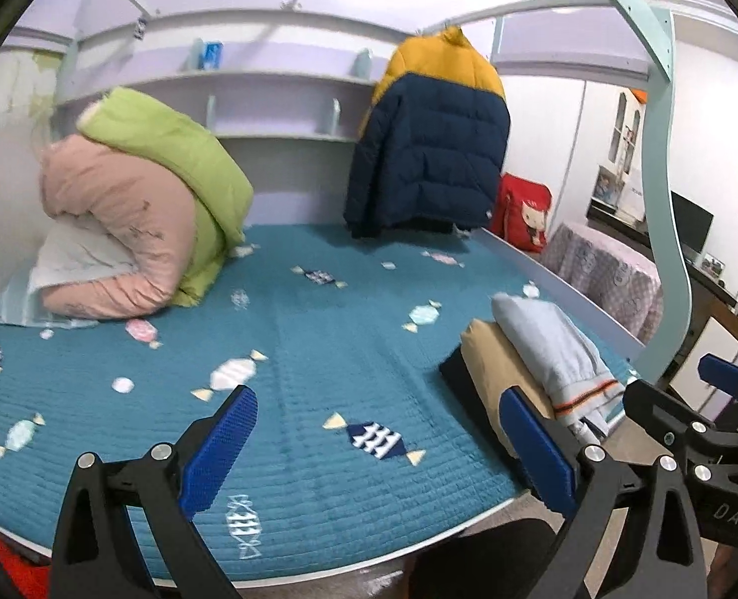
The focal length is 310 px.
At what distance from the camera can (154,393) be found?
1.459 feet

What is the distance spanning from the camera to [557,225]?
6.236 feet

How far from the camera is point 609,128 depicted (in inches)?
53.26

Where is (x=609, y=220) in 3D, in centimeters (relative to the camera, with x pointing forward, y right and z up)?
(153.4, 161.1, 54.1)

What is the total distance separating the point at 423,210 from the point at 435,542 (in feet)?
3.396

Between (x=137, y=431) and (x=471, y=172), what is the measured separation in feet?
4.028

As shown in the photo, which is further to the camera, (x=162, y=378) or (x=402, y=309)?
(x=402, y=309)

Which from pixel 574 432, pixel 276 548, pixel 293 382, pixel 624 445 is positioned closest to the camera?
pixel 276 548

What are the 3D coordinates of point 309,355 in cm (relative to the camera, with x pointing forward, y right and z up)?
(62.0, -12.3, -11.6)

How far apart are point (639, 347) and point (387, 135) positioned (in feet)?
3.488

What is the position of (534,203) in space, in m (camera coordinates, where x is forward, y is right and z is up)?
(1.531, 0.957, 0.561)

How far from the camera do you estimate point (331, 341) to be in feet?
2.197

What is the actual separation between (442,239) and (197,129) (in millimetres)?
1119

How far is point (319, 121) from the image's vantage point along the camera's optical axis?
1.045 m

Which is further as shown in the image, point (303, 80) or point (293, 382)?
point (303, 80)

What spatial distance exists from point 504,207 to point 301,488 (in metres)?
1.643

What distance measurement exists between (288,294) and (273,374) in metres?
0.293

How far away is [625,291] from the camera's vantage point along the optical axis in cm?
79.0

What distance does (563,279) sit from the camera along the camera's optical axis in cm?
101.0

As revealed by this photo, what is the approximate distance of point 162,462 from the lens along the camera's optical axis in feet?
0.206

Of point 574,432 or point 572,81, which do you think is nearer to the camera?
point 574,432

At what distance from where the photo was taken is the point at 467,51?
80.7cm

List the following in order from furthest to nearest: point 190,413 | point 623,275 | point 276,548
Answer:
point 623,275
point 190,413
point 276,548
